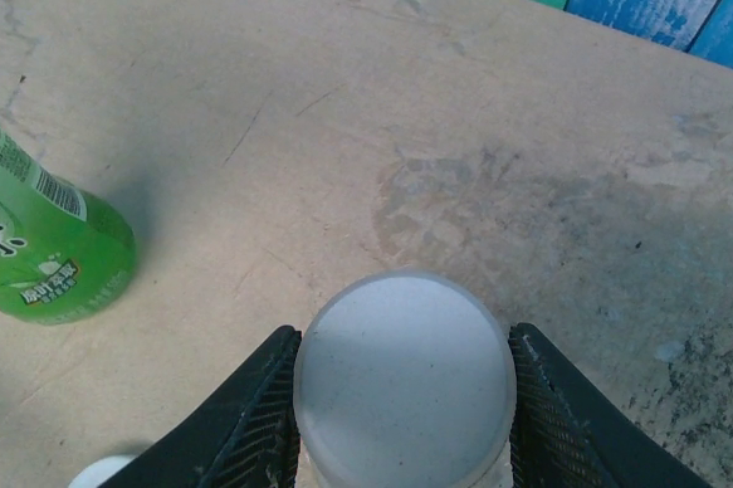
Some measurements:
Question: Which direction, right or left, would the white cap seen at (405, 377) need to go to end up on the other side of the green bottle seen at (64, 245) as seen by the camera?
Answer: left

Question: Does the white cap seen at (405, 377) fail to be nearer the lens than the green bottle seen at (64, 245)?
Answer: no

Question: Would the green bottle seen at (64, 245) lead if the white cap seen at (405, 377) and the green bottle seen at (64, 245) got reeled in toward the camera together?
Answer: no

Question: Cropping steadily from the right border, which object starts losing pixels first: the green bottle seen at (64, 245) or the white cap seen at (405, 377)?
Answer: the white cap

